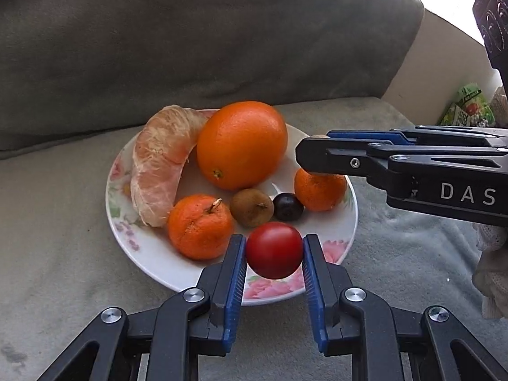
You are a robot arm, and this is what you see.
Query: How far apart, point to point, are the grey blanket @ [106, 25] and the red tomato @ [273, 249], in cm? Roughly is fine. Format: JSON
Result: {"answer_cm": 20}
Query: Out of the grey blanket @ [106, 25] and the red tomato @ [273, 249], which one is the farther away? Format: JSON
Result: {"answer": "grey blanket"}
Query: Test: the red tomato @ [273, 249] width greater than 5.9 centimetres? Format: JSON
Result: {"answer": false}
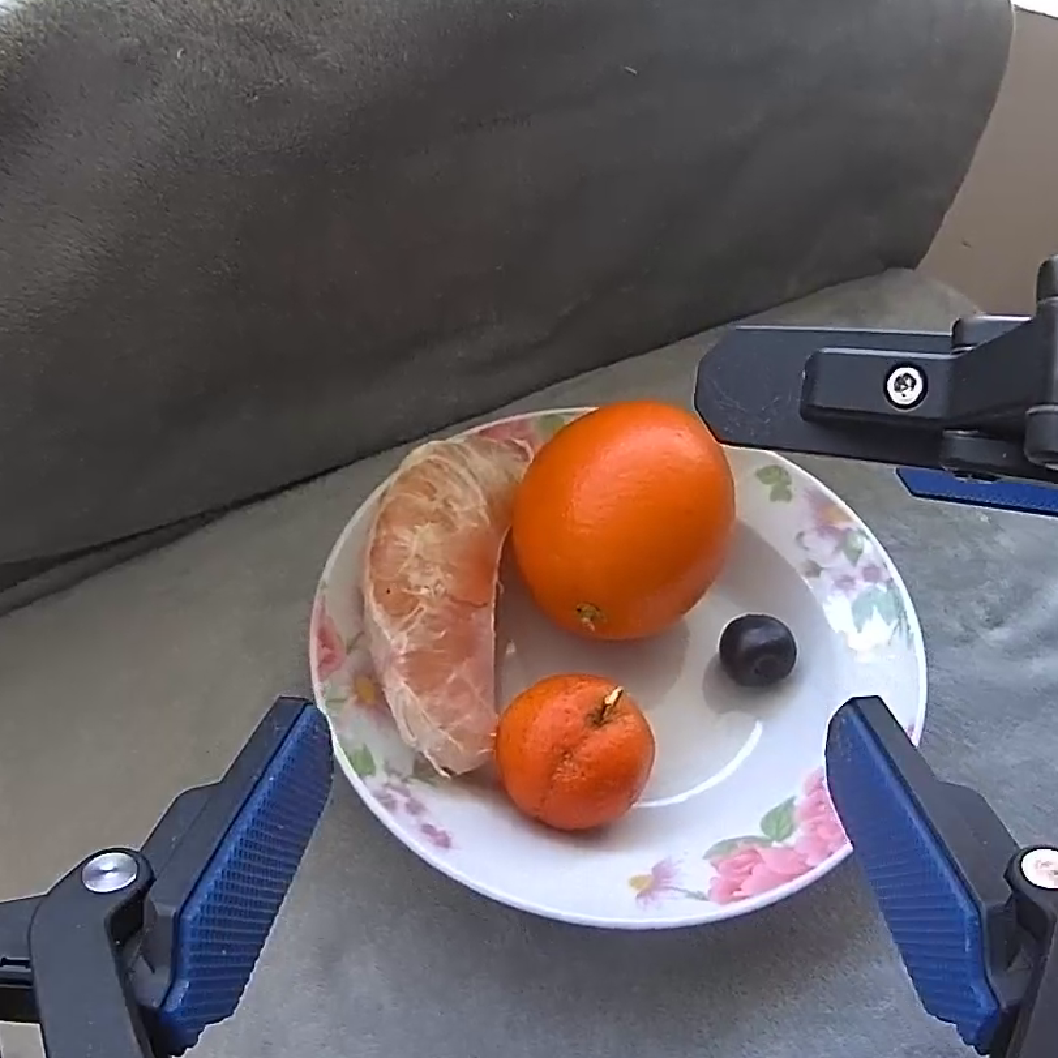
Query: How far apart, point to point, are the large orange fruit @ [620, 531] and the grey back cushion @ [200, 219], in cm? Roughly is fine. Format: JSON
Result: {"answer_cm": 14}
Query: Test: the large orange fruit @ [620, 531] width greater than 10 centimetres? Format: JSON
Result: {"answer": false}
